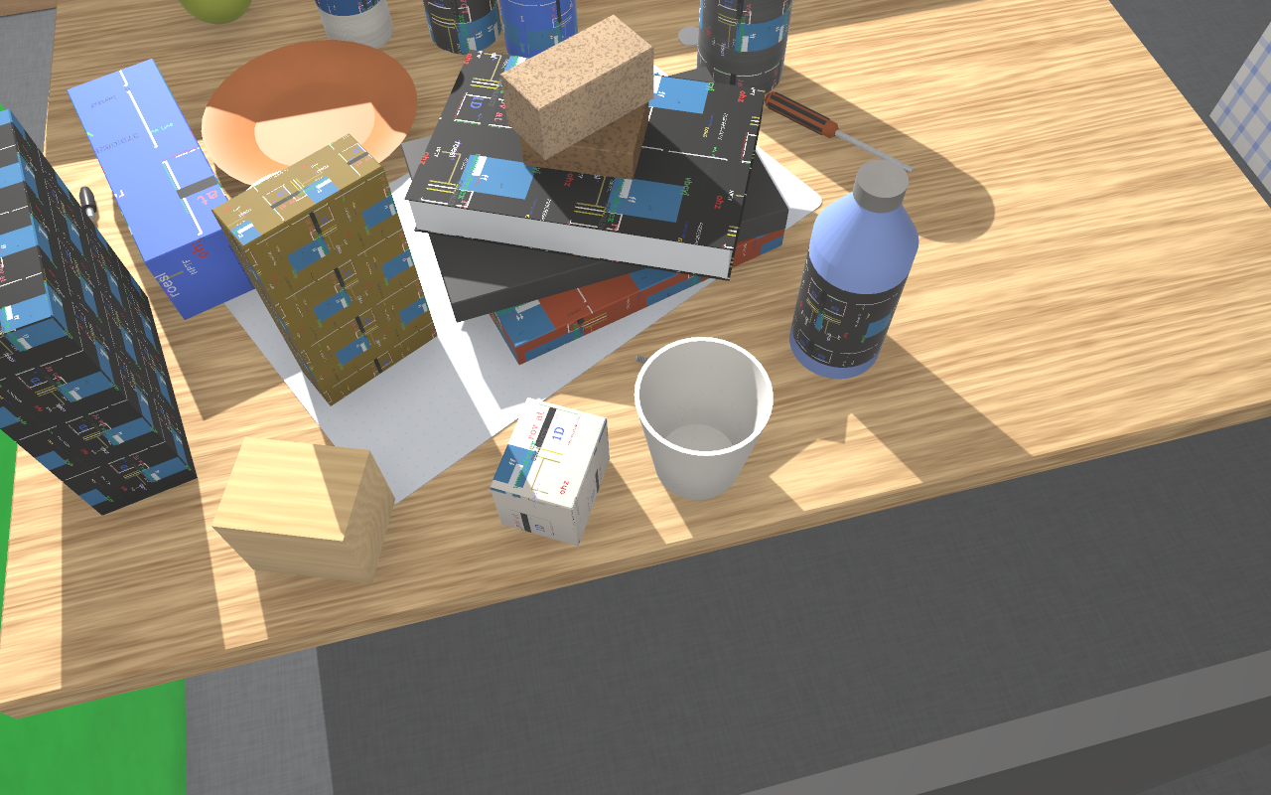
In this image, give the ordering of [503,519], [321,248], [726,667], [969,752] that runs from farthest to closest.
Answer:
[726,667], [503,519], [321,248], [969,752]

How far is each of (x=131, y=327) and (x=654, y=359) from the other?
35.2 centimetres

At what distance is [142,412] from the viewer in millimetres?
586

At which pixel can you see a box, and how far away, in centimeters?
(78,345), 51.7 centimeters

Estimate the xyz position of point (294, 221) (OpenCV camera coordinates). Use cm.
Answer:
(-19.2, -9.9, 54.5)

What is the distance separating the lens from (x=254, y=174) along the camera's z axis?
778mm

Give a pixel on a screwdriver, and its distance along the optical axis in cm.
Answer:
(819, 123), 80.4 cm

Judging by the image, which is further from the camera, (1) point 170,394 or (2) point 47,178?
(1) point 170,394

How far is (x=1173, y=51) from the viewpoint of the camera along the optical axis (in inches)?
74.03

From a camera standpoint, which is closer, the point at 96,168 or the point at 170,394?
the point at 170,394

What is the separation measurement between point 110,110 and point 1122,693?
0.78m

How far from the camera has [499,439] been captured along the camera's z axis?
66.8cm

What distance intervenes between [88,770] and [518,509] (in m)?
0.69

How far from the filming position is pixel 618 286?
703 mm

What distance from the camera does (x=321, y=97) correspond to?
0.84m

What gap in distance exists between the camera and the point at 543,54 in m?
0.64

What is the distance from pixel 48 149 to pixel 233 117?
15.8cm

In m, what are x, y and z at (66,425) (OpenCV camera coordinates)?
(-0.329, 0.016, 0.560)

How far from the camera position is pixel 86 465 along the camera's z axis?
0.59 m
